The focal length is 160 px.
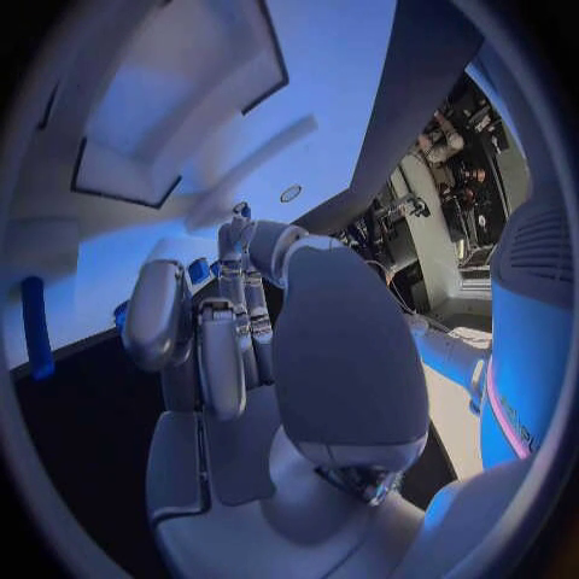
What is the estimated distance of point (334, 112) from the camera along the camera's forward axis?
3.12 inches

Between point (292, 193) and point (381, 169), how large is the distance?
18.9 cm

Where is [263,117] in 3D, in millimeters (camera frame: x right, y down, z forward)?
(-11, -69, 64)

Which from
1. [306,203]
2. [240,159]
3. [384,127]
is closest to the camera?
[240,159]

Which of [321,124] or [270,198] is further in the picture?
[270,198]

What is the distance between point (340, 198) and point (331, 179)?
0.109 m

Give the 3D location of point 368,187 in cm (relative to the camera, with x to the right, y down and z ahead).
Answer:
(16.8, -16.5, 28.0)

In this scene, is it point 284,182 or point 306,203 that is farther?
point 306,203

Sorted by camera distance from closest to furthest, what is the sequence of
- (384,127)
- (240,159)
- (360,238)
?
(240,159) < (384,127) < (360,238)

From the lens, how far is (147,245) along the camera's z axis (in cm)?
9.5

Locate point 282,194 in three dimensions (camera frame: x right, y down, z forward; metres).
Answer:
(-0.003, -0.073, 0.146)

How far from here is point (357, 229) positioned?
0.607 meters

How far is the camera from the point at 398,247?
1.240 m

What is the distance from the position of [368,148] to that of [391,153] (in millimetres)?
74

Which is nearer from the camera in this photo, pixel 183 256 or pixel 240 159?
pixel 240 159

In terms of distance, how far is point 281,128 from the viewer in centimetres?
7.6

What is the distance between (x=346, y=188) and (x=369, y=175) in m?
0.047

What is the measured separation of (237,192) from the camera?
105 mm

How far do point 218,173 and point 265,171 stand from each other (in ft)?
0.111

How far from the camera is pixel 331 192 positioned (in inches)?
8.30

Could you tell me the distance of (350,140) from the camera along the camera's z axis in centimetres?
11.4

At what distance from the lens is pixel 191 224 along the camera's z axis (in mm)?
109

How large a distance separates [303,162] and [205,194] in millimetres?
79
